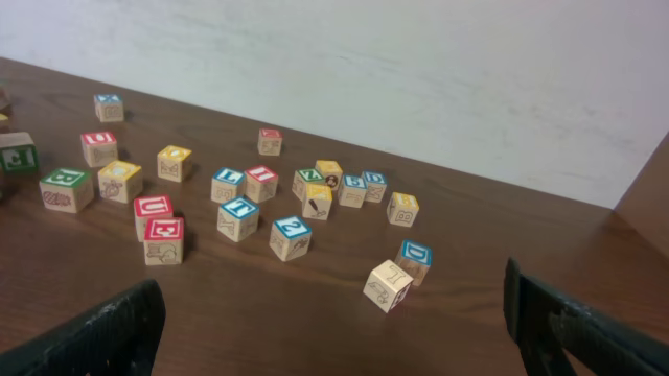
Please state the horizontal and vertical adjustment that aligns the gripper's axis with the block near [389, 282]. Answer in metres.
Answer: Right by 0.05 m and down by 0.13 m
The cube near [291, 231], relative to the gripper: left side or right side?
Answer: Left
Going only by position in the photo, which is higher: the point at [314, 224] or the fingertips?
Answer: The point at [314, 224]
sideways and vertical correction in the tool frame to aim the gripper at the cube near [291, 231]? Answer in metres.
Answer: Left by 0.04 m and down by 0.11 m
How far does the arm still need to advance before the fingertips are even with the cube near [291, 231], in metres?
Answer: 0.21 m
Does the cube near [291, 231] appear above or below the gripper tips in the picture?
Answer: Above
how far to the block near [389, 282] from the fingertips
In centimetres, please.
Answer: 22 cm
